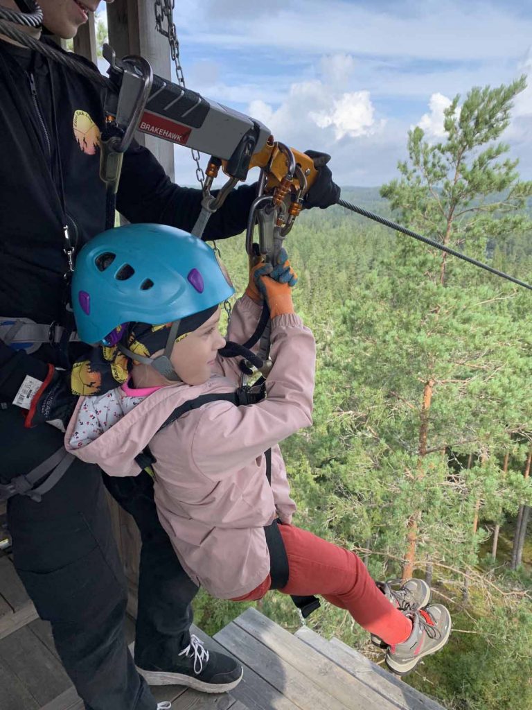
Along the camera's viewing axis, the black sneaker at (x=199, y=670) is 139.8 centimeters out.
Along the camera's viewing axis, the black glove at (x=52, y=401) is 104.0 centimeters out.
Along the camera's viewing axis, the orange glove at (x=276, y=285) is 117.6 centimeters out.
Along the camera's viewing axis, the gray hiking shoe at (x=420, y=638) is 149.6 centimeters out.
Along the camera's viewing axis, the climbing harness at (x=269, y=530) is 122.7 centimeters out.
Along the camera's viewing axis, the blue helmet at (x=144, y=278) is 105.0 centimeters out.
